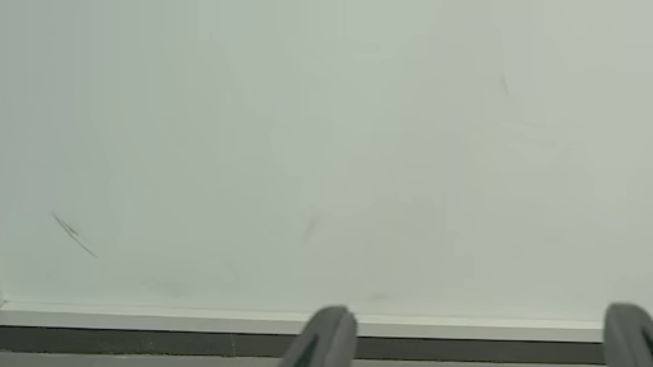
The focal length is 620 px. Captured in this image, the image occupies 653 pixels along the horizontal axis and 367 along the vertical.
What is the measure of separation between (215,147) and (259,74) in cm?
9.7

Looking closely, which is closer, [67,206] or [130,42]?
[130,42]

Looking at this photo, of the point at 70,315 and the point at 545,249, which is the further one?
the point at 70,315

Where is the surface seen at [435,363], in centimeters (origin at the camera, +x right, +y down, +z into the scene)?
(14.2, 23.9, 79.8)

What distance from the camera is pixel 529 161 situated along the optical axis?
66.8 centimetres

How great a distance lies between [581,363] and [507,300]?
151 millimetres

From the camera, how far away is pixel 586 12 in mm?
596

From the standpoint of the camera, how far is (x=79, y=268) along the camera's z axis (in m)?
0.803

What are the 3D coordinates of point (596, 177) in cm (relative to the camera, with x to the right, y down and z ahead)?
(30.2, -1.1, 66.5)

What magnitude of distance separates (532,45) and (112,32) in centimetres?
40.8

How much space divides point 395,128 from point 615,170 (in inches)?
9.85

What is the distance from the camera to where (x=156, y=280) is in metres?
0.799

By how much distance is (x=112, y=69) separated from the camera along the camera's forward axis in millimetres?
690

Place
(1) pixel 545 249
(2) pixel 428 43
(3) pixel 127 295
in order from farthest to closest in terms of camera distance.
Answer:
(3) pixel 127 295 → (1) pixel 545 249 → (2) pixel 428 43

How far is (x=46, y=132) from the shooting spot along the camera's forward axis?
73.1 cm

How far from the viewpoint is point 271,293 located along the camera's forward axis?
2.583 ft

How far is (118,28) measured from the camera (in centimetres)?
67.3

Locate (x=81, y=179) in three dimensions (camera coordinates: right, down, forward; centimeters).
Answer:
(-25.9, 0.0, 75.0)

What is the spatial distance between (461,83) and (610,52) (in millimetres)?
154

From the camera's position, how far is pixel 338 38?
25.37 inches

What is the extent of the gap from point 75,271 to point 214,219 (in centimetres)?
18.9

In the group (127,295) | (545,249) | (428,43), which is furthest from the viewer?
(127,295)

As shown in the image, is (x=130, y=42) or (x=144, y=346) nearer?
(x=130, y=42)
